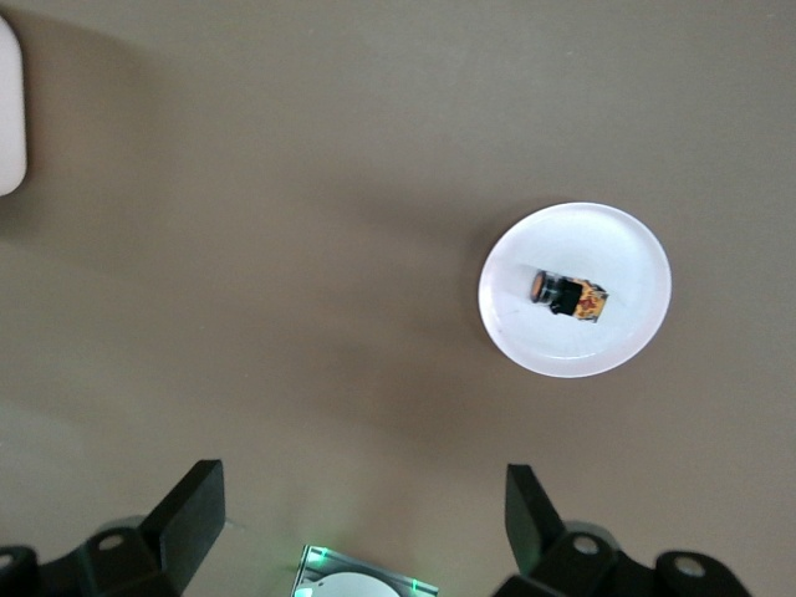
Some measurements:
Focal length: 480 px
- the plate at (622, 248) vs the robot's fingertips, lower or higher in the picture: higher
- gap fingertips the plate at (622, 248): 40.2 cm
